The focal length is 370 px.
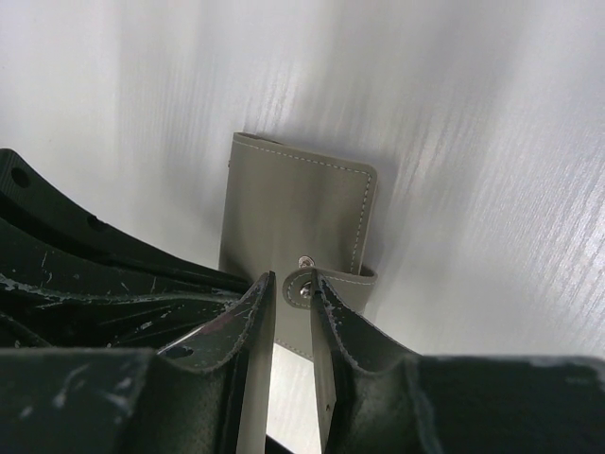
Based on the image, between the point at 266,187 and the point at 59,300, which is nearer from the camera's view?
the point at 59,300

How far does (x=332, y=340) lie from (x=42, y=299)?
4.23 inches

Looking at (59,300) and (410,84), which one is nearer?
(59,300)

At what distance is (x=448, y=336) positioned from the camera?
0.535 feet

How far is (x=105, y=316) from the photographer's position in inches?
6.18

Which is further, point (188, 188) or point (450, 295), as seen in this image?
point (188, 188)

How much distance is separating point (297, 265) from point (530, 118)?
0.360 ft

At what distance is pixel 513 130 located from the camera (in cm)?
13.4

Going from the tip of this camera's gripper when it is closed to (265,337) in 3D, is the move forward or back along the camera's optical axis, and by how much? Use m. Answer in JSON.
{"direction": "back", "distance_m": 0.040}

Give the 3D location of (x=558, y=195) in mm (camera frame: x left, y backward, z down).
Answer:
(-92, -132, -13)

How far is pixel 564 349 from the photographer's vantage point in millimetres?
142

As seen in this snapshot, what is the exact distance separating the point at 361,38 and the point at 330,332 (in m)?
0.12

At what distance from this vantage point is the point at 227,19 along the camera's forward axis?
182 millimetres

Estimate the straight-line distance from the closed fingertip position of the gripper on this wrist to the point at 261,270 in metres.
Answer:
0.04

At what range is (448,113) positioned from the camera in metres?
0.14

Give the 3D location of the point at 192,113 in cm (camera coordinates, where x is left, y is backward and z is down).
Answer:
(6.1, -20.6, -6.5)

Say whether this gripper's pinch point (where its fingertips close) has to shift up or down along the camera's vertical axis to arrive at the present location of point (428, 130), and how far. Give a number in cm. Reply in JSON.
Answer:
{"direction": "up", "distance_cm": 6.0}

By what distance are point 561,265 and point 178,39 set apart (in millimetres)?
210

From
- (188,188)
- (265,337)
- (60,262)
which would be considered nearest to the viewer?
(265,337)

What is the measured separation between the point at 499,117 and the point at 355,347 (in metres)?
0.11

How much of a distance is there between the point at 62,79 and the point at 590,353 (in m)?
0.33

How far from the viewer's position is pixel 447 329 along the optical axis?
0.16 m

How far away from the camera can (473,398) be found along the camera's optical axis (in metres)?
0.03

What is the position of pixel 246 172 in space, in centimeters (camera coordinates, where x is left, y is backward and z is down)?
(2.7, -17.6, -2.7)

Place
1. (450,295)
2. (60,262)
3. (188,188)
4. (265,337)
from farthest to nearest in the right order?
(188,188) > (450,295) > (60,262) > (265,337)

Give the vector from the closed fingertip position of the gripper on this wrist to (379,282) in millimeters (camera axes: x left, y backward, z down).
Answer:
(-40, -24, 4)

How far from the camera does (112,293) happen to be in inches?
5.54
